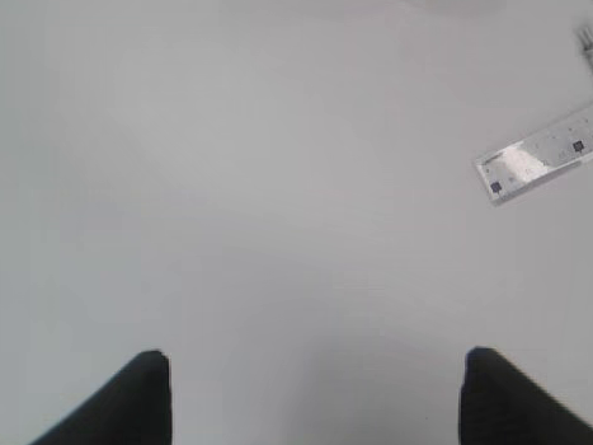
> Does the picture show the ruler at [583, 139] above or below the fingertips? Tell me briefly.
In the picture, the ruler at [583, 139] is above the fingertips.
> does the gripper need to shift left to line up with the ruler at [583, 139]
no
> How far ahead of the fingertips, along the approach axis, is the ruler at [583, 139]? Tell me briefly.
Around 248 millimetres forward.
